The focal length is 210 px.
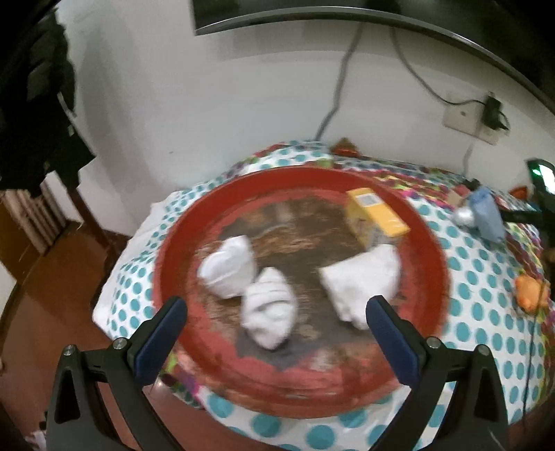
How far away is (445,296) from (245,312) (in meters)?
0.189

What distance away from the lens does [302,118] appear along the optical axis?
0.425m

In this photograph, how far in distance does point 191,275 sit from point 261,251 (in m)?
0.091

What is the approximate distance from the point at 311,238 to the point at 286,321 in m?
0.131

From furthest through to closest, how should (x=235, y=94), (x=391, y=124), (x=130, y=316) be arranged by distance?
(x=235, y=94) → (x=391, y=124) → (x=130, y=316)

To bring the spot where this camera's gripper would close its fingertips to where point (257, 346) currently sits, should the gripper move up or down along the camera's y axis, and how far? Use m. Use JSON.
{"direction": "down", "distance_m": 0.067}

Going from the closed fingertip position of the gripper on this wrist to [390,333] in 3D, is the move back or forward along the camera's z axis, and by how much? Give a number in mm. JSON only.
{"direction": "back", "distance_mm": 55}

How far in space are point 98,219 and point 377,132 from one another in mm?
1572

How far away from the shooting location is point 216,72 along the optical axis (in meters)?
0.379

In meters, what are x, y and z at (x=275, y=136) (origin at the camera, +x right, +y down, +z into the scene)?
(-0.003, -0.236, 0.474)

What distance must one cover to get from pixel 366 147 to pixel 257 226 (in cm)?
32.9

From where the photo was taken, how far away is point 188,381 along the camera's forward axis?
15.2cm

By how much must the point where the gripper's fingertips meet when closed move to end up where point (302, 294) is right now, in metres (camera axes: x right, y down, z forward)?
(0.027, 0.027, 0.083)

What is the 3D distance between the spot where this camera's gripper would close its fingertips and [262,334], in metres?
0.058

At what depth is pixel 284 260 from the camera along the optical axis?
247 mm

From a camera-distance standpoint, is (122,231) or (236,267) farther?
(122,231)

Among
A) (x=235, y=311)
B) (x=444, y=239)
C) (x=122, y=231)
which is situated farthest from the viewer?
(x=122, y=231)

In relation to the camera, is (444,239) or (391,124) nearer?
(444,239)

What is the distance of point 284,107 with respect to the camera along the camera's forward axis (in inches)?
16.46

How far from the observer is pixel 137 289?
34.8 cm

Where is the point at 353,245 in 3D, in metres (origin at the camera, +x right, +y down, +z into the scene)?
(0.095, 0.014, 0.255)

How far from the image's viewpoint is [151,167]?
25.24 inches

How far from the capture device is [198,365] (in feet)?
0.431

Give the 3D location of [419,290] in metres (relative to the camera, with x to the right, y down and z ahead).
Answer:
(0.162, 0.063, 0.197)

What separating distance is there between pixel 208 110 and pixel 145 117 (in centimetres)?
24.1

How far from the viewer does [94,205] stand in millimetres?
968

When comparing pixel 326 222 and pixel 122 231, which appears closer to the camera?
pixel 326 222
